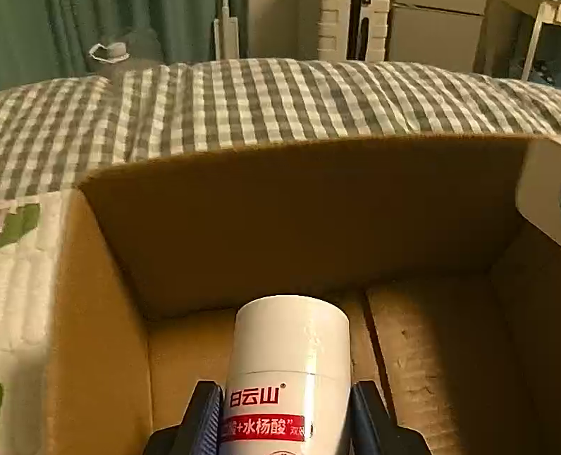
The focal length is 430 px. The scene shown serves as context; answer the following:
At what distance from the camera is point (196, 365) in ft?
0.677

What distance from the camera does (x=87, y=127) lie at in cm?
33.5

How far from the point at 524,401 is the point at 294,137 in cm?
24.0

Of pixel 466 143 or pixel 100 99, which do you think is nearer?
pixel 466 143

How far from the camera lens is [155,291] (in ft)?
0.636

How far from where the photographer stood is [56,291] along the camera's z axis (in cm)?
11.2

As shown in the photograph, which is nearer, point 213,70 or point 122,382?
point 122,382

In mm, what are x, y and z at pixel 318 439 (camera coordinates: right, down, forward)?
(9, 48, 89)

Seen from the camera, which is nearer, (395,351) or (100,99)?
(395,351)

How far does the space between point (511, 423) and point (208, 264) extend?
6.99 inches

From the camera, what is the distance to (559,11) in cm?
136.3

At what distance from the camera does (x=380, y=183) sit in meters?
0.170

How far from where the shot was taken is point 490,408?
196 millimetres

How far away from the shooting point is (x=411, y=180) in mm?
172

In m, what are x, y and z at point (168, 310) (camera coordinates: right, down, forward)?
(-0.056, 0.040, 0.209)

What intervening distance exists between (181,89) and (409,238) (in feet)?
0.874

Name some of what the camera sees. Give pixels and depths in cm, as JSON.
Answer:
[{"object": "white bottle", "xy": [284, 436], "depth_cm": 8.8}, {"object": "open cardboard box", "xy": [301, 217], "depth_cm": 17.8}]

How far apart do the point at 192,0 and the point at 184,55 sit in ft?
0.930
